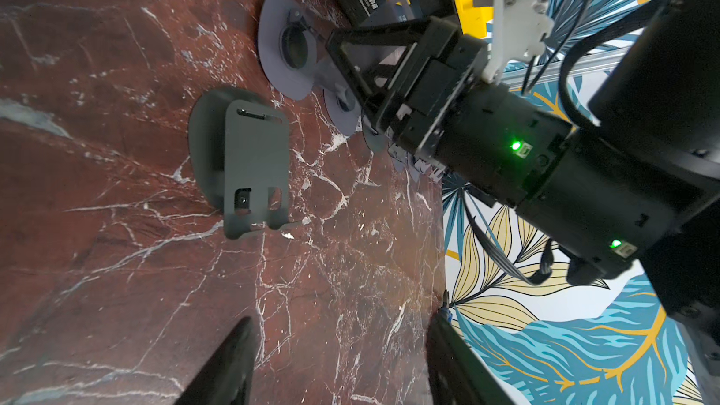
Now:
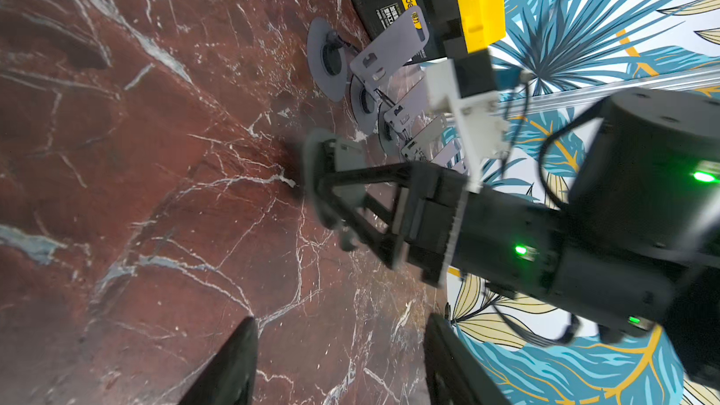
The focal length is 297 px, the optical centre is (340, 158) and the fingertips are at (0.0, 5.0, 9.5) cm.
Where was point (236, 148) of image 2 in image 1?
[154, 206]
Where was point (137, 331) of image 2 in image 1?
out of view
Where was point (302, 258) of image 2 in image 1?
[265, 308]
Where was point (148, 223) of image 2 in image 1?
[6, 354]
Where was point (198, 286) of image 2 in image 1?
[106, 402]
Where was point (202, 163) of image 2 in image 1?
[98, 243]
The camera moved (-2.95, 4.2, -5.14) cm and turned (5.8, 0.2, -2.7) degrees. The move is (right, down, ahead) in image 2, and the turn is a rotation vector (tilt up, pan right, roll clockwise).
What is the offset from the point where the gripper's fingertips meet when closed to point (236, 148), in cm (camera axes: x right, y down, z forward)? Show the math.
Match in image 1: (154, 206)
Lens distortion: small
Without the rotation = (154, 206) rotated by (-5.8, -0.2, 2.7) degrees = (146, 228)
Shift in x = 146 - 236 = -90 px
Pixels from centre = 146 - 340 = -194 px
Depth = (focal length * move right - pixels from centre * move ahead) / shift = (297 * (-2.95) - (-194) * (-5.14)) / (-90) = (-876.15 - 997.16) / (-90) = -1873.31 / (-90) = 20.8 cm
Right of the camera = (x - centre x) * depth / focal length = (236 - 340) * 20.8 / 297 = -7.3 cm
Down from the camera = (y - centre y) * depth / focal length = (148 - 158) * 20.8 / 297 = -0.7 cm
Offset = (right, down, depth) - fingertips = (-7.3, -0.7, 20.8) - (0.0, 5.0, 9.5) = (-7.3, -5.7, 11.3) cm
If I closed now, would that point be between the fingertips? no
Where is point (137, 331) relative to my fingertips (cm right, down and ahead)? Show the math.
Match in image 1: out of view, so can't triangulate
Depth: about 14.6 cm
Right of the camera: about -10.0 cm
Down from the camera: about 8.0 cm
Offset = (right, down, depth) - fingertips = (-10.0, 8.0, 14.6) - (0.0, 5.0, 9.5) = (-10.0, 3.0, 5.1) cm
If I closed now, would that point be between the fingertips? no
